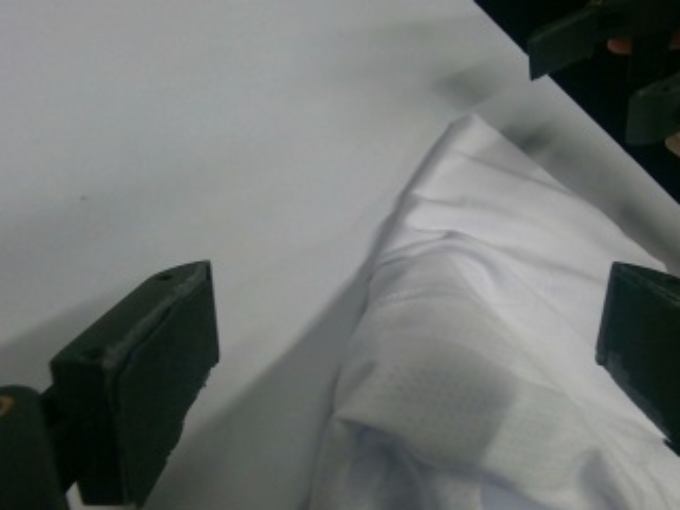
From the viewpoint of this photo, the surface at (x=222, y=228) is 5.7 inches away.
From the viewpoint of this photo, the surface at (x=171, y=160) is 5.8 inches away.
From the viewpoint of this photo, the surface at (x=557, y=298) is 8.3 inches away.
From the viewpoint of this photo, the surface at (x=43, y=379) is 4.0 inches away.
From the viewpoint of this photo, the surface at (x=134, y=64) is 6.4 inches away.
